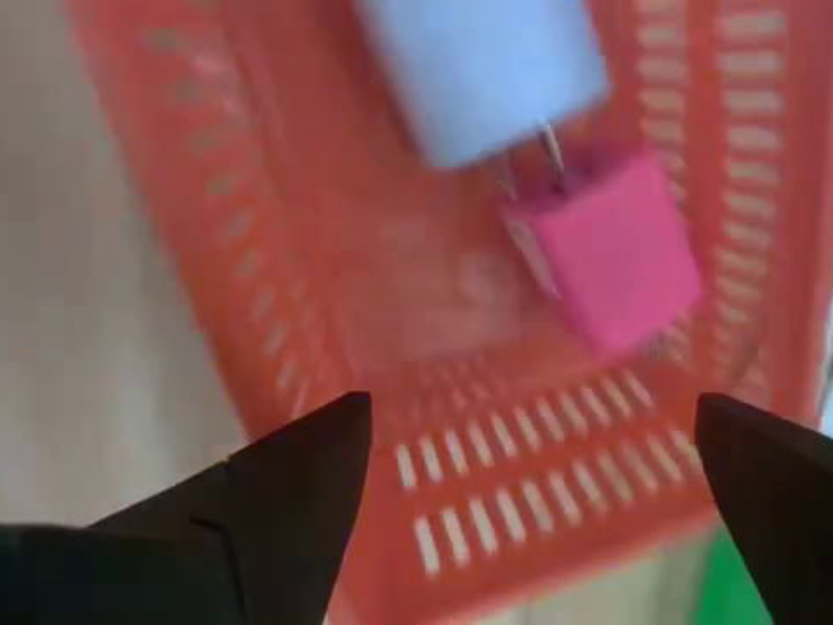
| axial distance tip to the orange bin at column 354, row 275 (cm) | 4 |
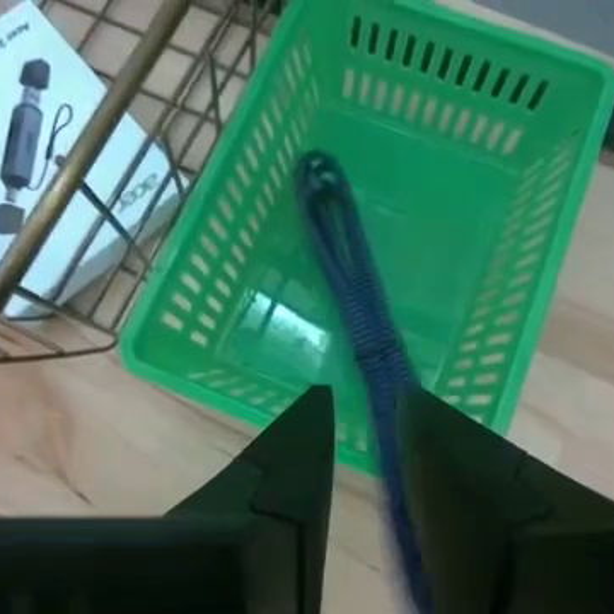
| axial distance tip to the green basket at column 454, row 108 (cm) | 13 |
